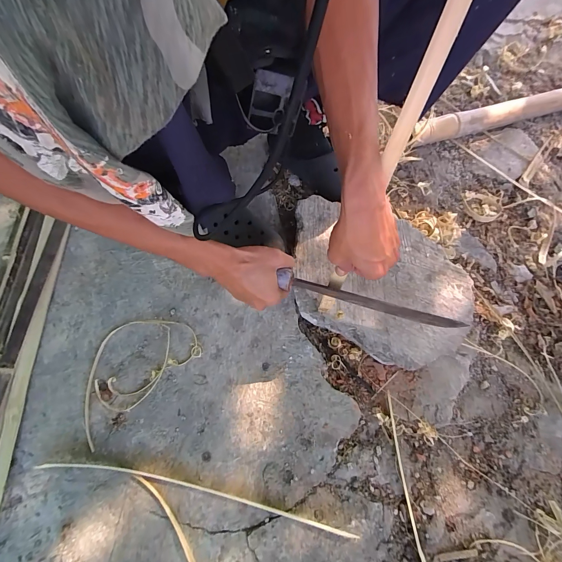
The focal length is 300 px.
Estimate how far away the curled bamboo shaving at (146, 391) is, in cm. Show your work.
Edge pixels: (83, 427), (192, 329)
Physical size ≈ 25.4 cm
Size in pixels = √((192 - 83)² + (427 - 329)²) = 147 px
Distance from the camera = focal length · physical size / size in pixels = 300 · 25.4 / 147 = 51.8 cm
